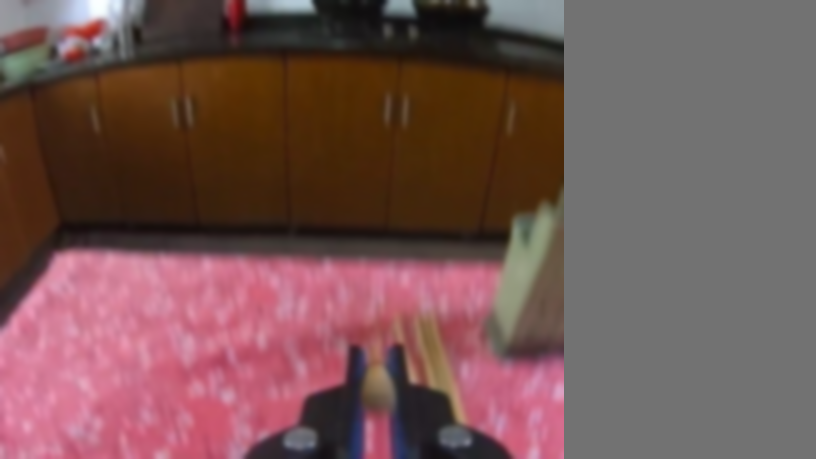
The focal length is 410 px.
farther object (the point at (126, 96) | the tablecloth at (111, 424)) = The point at (126, 96).
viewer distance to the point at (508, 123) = 1.25 metres.
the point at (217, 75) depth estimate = 1.36 metres.
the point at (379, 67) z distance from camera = 1.25 metres.
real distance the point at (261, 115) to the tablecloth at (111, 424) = 1.26 metres.
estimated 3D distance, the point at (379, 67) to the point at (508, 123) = 0.50 metres.
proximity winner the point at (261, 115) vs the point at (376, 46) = The point at (376, 46).
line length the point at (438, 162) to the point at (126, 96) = 1.20 metres.
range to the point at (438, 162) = 1.38 metres.
